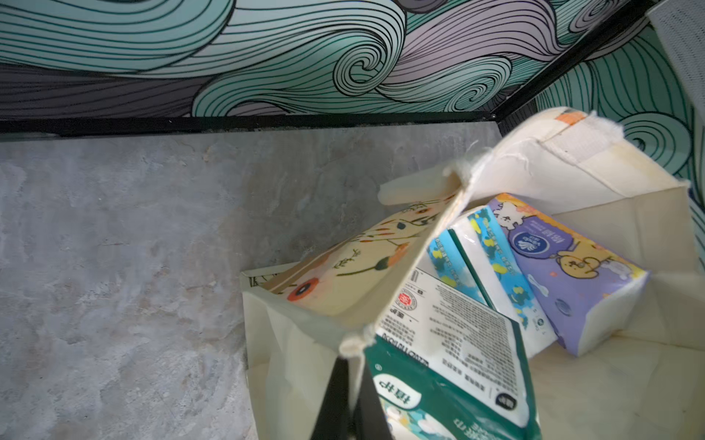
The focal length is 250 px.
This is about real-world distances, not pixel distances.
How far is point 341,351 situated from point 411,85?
542 mm

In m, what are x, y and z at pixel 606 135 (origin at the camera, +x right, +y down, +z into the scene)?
(0.207, -0.067, 0.197)

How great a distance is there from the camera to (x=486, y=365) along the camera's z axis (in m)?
0.151

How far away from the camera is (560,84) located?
0.590 meters

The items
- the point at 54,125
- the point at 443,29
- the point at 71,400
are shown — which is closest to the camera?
the point at 71,400

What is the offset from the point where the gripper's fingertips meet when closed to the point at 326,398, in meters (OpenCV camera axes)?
(-0.006, -0.003, -0.024)

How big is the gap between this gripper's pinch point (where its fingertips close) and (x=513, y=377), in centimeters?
11.9

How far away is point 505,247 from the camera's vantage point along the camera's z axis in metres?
0.242

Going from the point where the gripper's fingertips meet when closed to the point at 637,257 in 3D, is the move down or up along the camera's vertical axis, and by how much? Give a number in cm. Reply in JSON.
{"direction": "up", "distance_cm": 2.2}

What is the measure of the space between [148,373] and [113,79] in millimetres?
345

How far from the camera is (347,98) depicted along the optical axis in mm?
480

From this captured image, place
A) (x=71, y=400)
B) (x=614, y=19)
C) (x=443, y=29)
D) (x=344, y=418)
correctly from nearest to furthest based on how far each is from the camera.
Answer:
1. (x=344, y=418)
2. (x=71, y=400)
3. (x=443, y=29)
4. (x=614, y=19)

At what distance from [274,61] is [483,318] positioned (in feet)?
1.329

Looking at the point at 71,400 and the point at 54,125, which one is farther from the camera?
the point at 54,125

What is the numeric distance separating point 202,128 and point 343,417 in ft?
1.460

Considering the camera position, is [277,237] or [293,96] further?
[293,96]

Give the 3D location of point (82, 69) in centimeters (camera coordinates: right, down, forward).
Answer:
(-31.5, -17.4, 29.3)

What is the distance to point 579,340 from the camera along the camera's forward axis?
21.8cm

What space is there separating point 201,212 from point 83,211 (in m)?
0.126

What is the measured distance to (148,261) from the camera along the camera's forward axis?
1.024 feet

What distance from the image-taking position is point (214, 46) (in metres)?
0.322

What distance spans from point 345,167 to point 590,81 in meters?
0.582

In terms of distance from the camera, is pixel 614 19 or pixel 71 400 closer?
pixel 71 400

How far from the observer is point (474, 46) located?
0.467 m

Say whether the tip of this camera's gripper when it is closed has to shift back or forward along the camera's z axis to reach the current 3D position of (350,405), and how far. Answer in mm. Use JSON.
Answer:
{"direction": "back", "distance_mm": 25}

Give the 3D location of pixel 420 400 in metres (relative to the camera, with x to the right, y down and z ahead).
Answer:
(0.040, 0.090, 0.135)

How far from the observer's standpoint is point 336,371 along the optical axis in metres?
0.084
